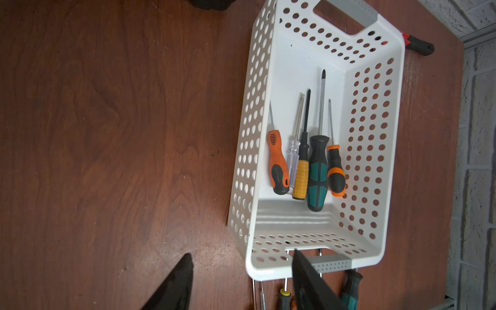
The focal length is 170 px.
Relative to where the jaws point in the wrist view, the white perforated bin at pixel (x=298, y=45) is 11.4cm up.
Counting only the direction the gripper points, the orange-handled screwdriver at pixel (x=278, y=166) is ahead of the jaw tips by 14.5cm.
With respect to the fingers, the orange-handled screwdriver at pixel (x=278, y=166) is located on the right.
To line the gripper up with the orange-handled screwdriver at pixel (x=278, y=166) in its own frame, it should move 4.8cm right and 2.5cm down.
